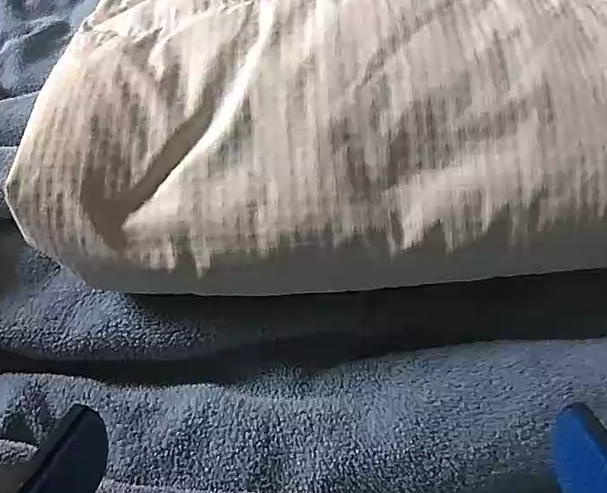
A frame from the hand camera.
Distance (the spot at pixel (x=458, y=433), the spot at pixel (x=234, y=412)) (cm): 9.0
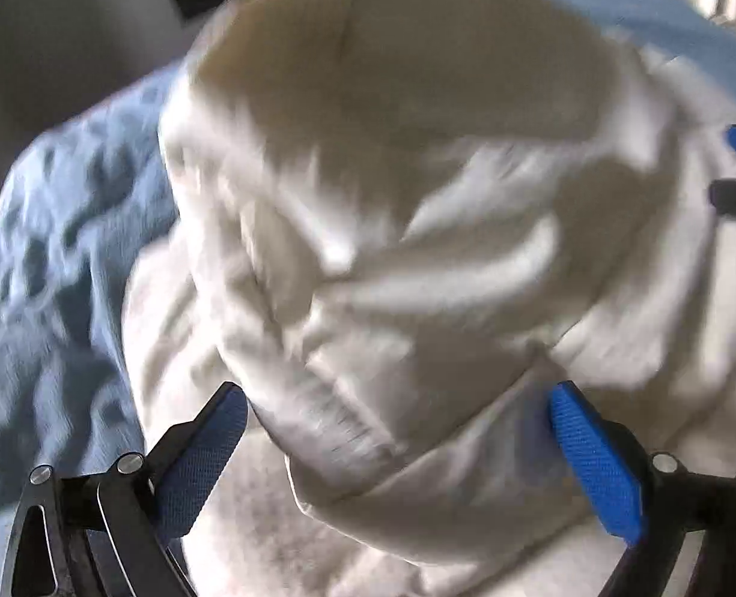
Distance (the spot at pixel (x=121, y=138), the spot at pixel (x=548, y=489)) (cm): 51.3
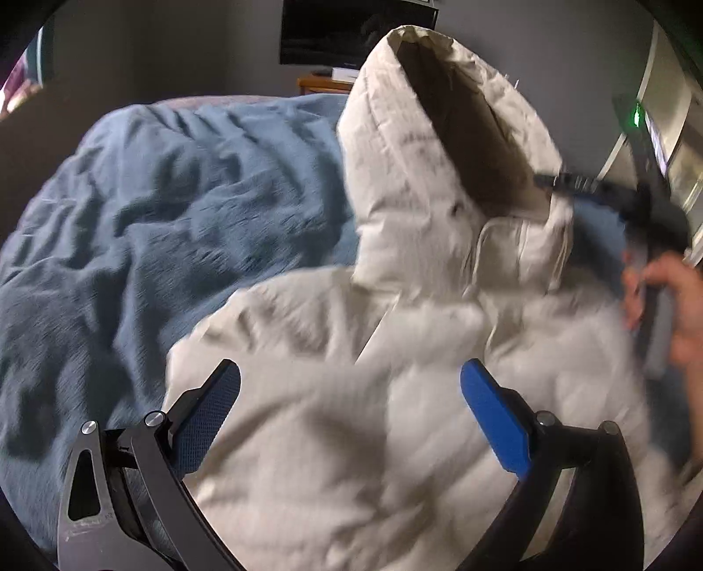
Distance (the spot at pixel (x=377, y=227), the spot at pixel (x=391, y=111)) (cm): 10.4
